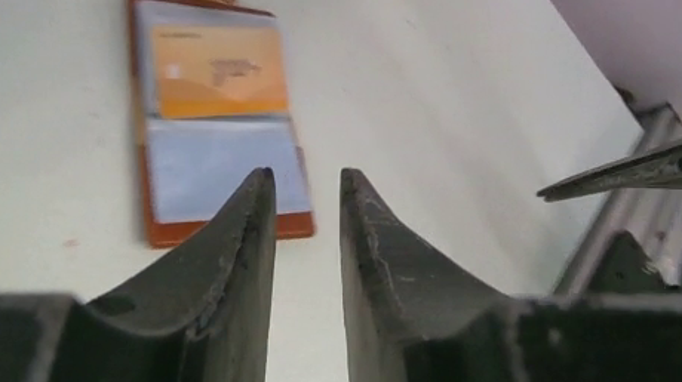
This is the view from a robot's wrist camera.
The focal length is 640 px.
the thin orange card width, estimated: 0.055 meters
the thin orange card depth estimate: 0.382 meters
